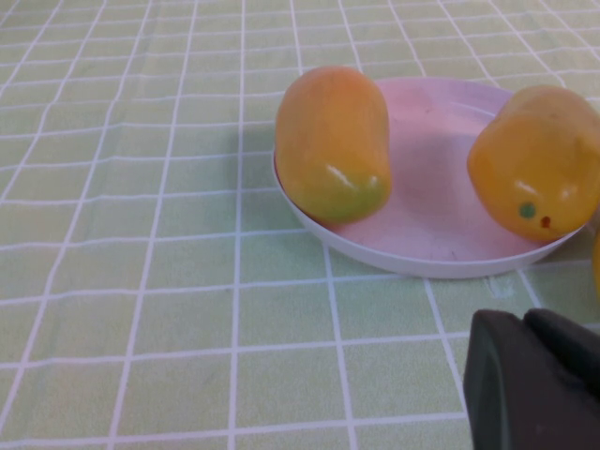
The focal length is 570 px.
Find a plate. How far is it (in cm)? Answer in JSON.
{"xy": [434, 230], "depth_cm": 31.5}
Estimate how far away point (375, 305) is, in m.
0.28
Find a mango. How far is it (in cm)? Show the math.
Location: (332, 122)
Edges: (275, 148), (388, 142)
Apparent size = √((388 − 275)² + (148 − 142)²) = 113 px
Real size ≈ 6.2 cm
Depth = focal length × real size ÷ apparent size = 570 × 6.2 ÷ 113 = 31.3 cm
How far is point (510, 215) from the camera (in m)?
0.28
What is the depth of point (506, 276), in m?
0.29
